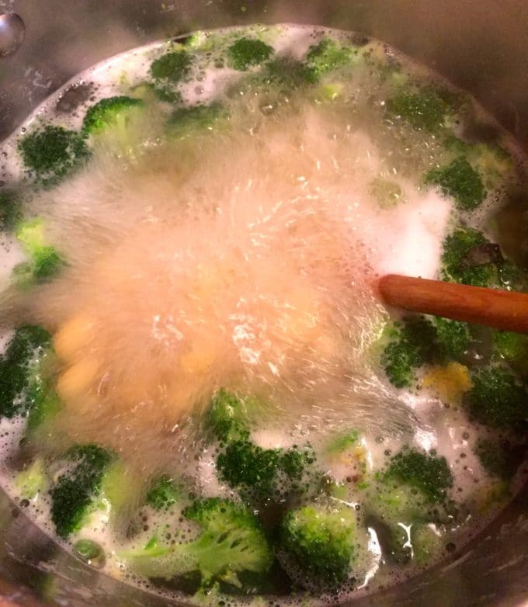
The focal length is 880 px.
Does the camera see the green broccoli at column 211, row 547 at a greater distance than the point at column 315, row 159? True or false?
False.
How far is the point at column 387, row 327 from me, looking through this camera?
16.5in.
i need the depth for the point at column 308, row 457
15.7in.
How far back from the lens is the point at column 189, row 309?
16.5in.
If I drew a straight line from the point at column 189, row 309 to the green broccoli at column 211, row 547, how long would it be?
4.4in.
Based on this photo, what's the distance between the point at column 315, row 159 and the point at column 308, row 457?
6.2in.
